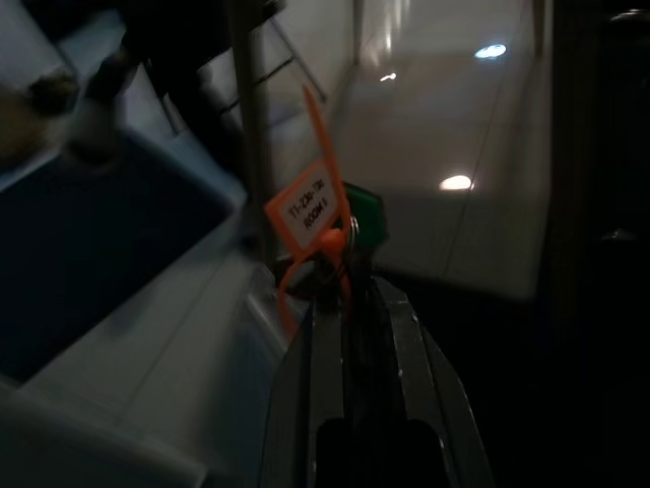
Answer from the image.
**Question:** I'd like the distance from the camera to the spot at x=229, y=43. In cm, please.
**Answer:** Roughly 67.9 centimetres.

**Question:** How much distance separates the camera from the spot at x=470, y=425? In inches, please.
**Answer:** About 2.7 inches from the camera.

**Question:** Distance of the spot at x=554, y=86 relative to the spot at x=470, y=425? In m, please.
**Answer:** Around 0.571 metres, point to point.

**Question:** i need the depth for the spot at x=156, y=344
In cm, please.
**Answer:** Depth: 105.8 centimetres.

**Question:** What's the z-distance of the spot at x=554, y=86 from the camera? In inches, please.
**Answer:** Looks like 20.6 inches.

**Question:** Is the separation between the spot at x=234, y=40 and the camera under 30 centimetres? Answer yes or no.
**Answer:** no

